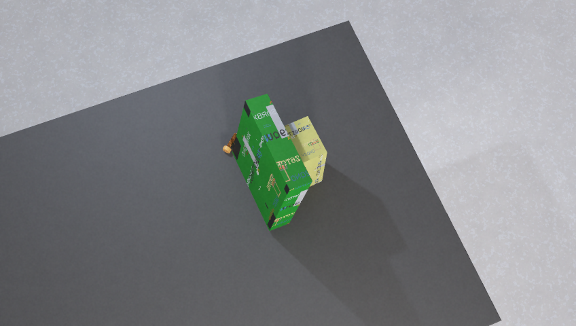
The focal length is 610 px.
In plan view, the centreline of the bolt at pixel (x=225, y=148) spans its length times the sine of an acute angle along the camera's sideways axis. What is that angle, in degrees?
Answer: 26°
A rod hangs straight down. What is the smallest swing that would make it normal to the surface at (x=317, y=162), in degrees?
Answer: 90°
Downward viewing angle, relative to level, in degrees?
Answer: 69°
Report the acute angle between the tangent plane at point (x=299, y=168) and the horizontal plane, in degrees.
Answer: 12°
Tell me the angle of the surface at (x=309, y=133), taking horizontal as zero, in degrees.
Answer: 0°
